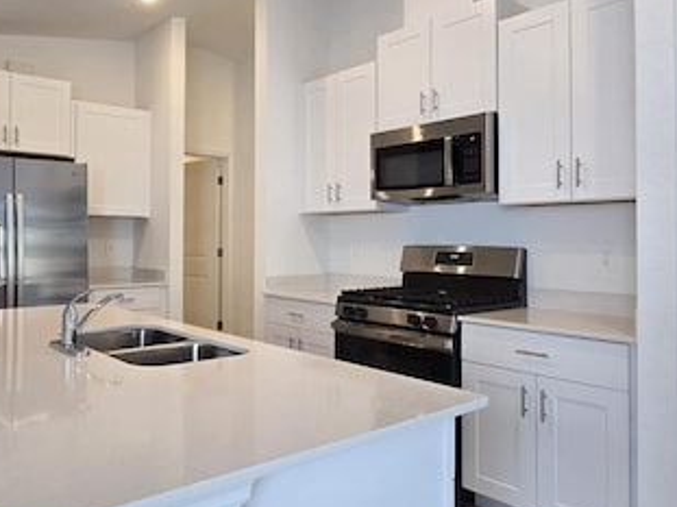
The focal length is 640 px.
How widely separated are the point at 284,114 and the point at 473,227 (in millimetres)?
1326

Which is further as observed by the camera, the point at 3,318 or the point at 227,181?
the point at 227,181

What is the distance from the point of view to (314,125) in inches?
152

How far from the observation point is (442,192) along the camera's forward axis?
3057mm

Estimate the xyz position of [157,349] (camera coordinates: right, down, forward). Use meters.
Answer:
(-0.59, 0.31, 2.00)

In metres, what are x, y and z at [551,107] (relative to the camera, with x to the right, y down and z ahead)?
(0.85, -0.60, 2.75)

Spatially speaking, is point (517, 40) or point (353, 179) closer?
point (517, 40)

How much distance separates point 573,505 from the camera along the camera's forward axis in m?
2.44

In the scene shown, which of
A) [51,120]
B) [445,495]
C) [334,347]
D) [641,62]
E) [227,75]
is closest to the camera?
[445,495]

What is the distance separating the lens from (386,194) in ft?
10.9

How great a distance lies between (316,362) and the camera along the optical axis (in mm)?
1777

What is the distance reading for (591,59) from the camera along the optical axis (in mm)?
2620

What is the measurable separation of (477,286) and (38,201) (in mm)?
2553

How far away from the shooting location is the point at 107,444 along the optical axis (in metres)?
1.04

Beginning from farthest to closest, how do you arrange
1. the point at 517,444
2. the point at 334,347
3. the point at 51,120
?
the point at 51,120 > the point at 334,347 > the point at 517,444

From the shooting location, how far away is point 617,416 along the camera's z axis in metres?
2.31

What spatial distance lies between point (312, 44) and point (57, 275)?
7.05 feet

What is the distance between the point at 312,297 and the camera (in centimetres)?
339

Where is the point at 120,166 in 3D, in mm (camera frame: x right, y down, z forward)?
(-1577, -629, 4413)

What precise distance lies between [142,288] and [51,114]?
4.36 ft

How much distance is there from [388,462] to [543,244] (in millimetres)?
1940

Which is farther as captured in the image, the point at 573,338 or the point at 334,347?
the point at 334,347

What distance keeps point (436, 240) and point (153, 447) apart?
262cm
